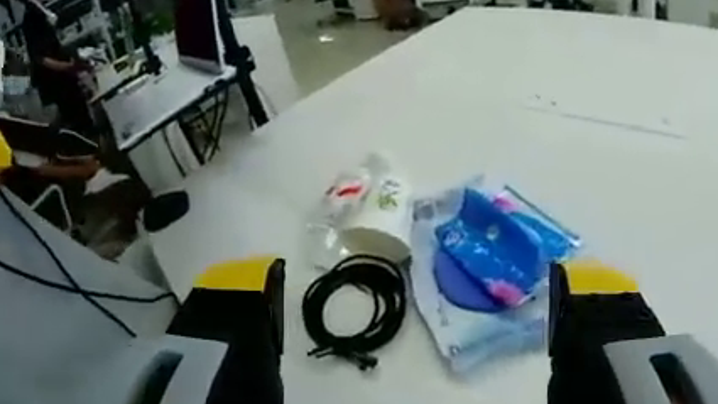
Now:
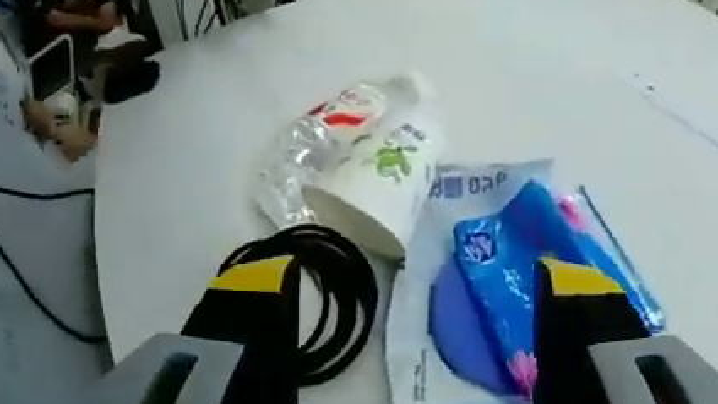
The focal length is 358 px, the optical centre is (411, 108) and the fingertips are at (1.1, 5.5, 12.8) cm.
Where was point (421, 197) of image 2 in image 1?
[409, 219]
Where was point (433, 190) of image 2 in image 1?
[415, 215]
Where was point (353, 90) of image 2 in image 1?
[346, 173]
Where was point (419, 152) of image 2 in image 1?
[400, 194]
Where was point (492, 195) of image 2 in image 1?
[450, 207]
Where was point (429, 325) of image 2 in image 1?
[438, 287]
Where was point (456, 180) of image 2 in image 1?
[428, 206]
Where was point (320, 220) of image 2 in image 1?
[353, 252]
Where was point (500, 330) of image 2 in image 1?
[481, 275]
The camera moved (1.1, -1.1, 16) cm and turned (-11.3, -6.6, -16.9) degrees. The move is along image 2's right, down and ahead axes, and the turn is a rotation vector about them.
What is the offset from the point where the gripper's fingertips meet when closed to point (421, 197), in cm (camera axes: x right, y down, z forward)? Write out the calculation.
In image 1: (409, 219)
Lens distortion: too large to triangulate
Estimated depth ≈ 21.3 cm
Right of the camera ≈ 0.6 cm
Down from the camera ≈ 5.5 cm
From the fingertips = (right, down, depth) - fingertips = (0.6, 5.5, 21.3) - (1.1, 5.5, 12.8) = (-0.5, 0.0, 8.5) cm
Between the fingers? no
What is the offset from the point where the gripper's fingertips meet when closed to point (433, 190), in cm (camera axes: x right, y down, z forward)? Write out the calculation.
In image 1: (415, 215)
Lens distortion: too large to triangulate
Estimated depth ≈ 25.8 cm
Right of the camera = (x - centre x) × depth / focal length = (433 - 411) × 25.8 / 358 = 1.6 cm
Down from the camera = (y - centre y) × depth / focal length = (190 - 108) × 25.8 / 358 = 5.9 cm
From the fingertips = (right, down, depth) - fingertips = (1.6, 5.9, 25.8) - (1.1, 5.5, 12.8) = (0.5, 0.4, 13.0) cm
Between the fingers? no
